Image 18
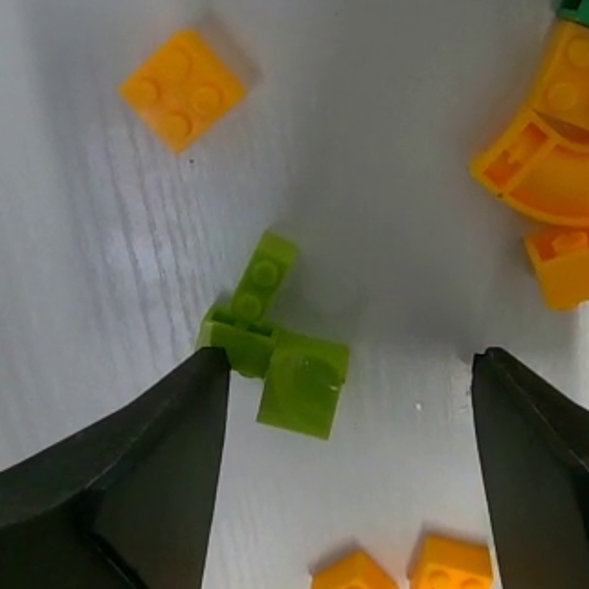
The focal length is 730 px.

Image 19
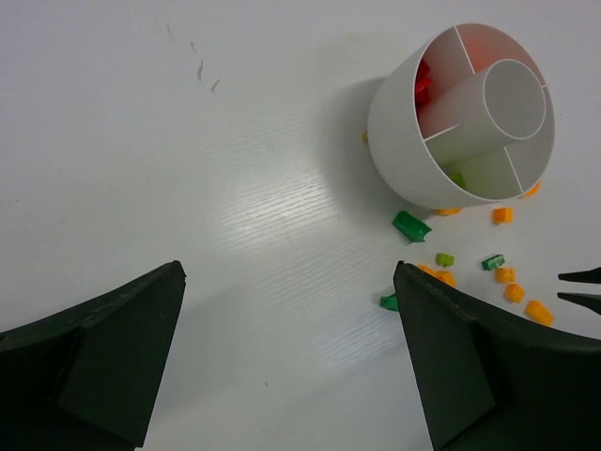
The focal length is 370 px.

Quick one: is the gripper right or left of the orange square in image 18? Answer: Right
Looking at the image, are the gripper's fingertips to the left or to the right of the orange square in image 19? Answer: Left
